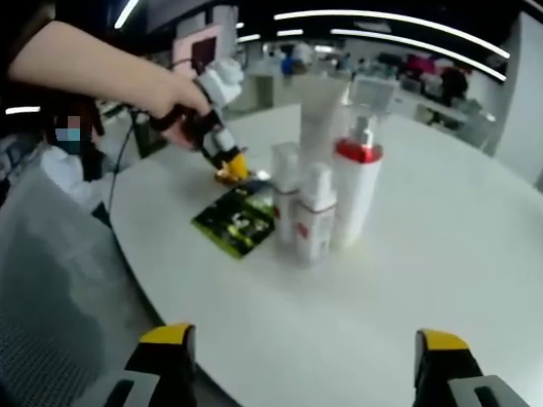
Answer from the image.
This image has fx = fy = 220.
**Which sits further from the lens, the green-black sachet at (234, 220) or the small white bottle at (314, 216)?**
the green-black sachet

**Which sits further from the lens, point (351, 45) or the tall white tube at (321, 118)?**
point (351, 45)

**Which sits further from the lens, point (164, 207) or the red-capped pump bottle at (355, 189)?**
point (164, 207)

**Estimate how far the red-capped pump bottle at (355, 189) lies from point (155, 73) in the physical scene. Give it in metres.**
0.274 m

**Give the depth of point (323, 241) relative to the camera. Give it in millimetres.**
214 mm

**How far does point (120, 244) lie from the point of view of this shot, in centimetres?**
28.0 cm

